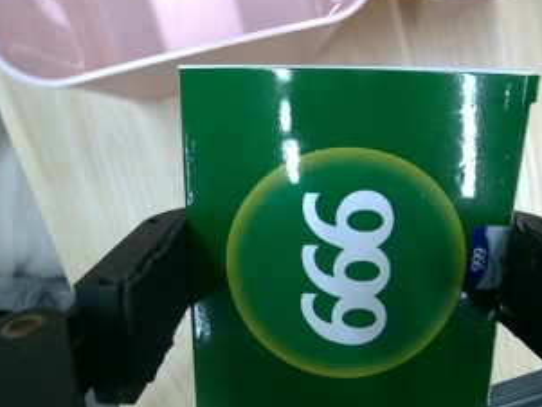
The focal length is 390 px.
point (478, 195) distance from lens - 8.0 cm
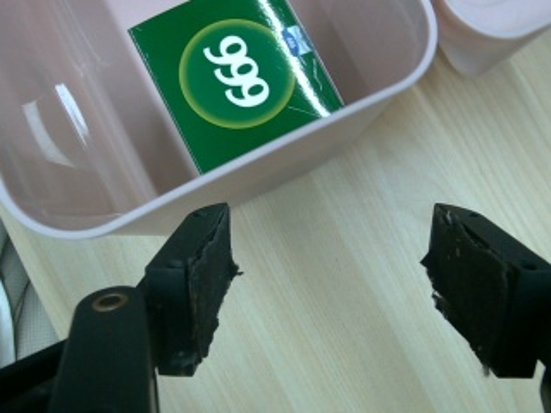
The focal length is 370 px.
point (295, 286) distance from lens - 24.4 cm
